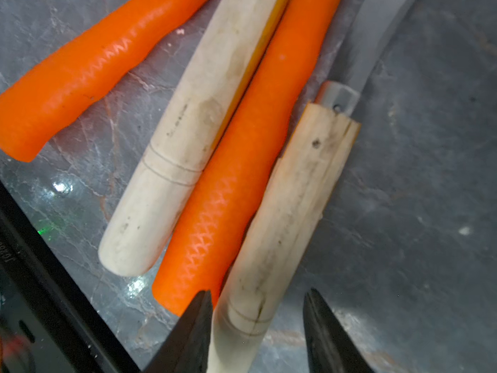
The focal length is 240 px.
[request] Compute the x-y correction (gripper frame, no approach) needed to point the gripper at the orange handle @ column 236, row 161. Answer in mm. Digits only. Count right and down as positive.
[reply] [-9, -47]
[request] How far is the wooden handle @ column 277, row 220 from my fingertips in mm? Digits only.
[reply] 34
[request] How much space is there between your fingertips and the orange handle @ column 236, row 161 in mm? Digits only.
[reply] 53
